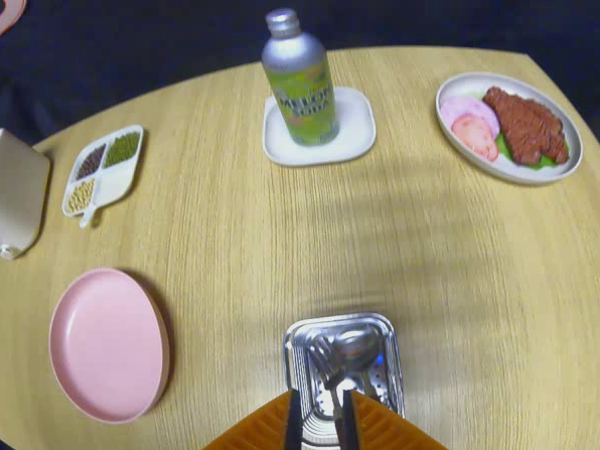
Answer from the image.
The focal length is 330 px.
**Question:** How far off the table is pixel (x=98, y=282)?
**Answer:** Approx. 1.7 cm.

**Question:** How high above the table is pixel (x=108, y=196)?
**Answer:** Approx. 1.7 cm.

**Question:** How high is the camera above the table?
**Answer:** Approx. 31.4 cm.

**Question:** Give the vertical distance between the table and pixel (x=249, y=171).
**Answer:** Approx. 0.0 cm.

